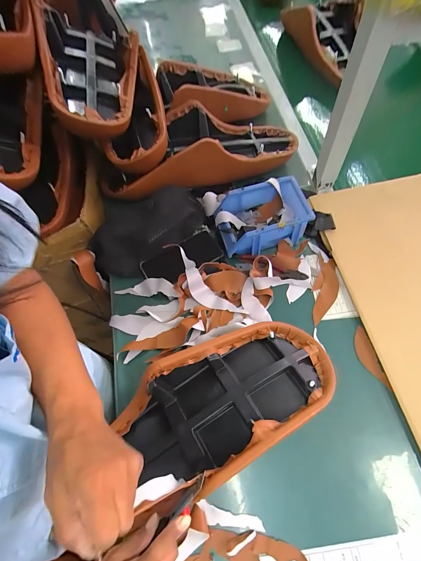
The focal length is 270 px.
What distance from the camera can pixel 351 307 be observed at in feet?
1.71

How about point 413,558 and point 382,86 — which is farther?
point 382,86

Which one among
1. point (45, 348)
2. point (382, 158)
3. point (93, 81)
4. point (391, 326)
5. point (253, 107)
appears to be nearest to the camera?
point (45, 348)

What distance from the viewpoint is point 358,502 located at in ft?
1.17

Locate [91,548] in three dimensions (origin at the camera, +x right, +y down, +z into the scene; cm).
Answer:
(-9.1, 20.6, 18.6)

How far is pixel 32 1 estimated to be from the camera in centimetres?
57.9

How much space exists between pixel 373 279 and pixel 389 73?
4.263 ft

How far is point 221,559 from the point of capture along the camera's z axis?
1.119 feet

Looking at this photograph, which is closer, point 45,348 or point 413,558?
point 45,348

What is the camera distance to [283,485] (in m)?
0.39

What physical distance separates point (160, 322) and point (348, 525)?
454 mm

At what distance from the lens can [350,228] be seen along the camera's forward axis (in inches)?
23.01

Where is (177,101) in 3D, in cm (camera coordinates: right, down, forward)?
(-7.5, -42.3, 72.9)

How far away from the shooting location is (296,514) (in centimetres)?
36.1

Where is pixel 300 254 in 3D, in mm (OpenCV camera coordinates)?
(198, -50, 583)

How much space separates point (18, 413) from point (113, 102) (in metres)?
0.56

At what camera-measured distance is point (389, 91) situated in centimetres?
137.7

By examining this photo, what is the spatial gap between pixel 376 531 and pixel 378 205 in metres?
0.61

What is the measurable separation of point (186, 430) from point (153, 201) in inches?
18.29

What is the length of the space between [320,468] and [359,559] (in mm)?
120

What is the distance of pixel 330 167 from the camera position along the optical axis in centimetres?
63.5

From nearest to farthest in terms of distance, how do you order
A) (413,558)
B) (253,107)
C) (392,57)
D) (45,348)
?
1. (45,348)
2. (413,558)
3. (253,107)
4. (392,57)
